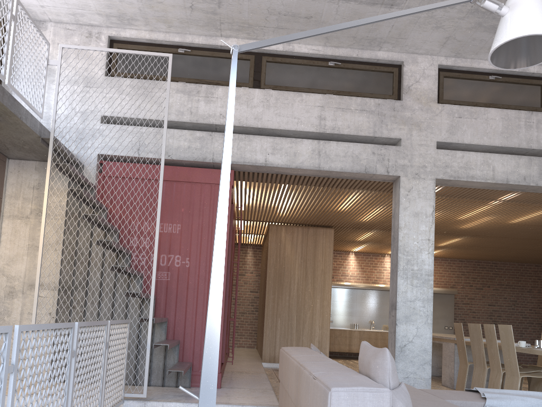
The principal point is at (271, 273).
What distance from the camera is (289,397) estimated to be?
14.0ft

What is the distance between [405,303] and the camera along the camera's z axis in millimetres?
6578

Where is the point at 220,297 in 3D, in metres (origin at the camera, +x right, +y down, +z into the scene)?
(-0.29, 0.14, 2.63)

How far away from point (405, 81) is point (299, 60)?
1.59 meters

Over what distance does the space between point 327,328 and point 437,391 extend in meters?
5.58

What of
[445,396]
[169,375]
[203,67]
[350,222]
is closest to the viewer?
[445,396]

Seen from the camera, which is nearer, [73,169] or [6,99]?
[6,99]

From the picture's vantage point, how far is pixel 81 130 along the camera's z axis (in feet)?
21.3

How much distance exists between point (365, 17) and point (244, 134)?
225cm

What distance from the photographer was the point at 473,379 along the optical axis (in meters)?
7.25

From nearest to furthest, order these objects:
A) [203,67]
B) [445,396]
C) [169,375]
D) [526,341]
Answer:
[445,396]
[169,375]
[203,67]
[526,341]

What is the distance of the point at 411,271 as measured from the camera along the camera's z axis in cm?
662

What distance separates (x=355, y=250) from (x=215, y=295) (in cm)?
1205

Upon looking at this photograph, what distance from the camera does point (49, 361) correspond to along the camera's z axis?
3131mm

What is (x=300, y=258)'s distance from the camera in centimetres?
1050

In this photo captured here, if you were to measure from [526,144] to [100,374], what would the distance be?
21.7ft

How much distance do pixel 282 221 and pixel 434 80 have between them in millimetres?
4459

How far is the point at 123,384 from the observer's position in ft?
17.1

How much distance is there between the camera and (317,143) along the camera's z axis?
6.70m

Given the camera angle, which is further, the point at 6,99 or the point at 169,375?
the point at 169,375

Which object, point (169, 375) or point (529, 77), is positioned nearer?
point (169, 375)

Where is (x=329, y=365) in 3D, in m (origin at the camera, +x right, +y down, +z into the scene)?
(0.43, 0.68, 3.42)

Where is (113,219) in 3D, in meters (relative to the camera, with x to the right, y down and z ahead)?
(-2.23, -0.77, 6.54)
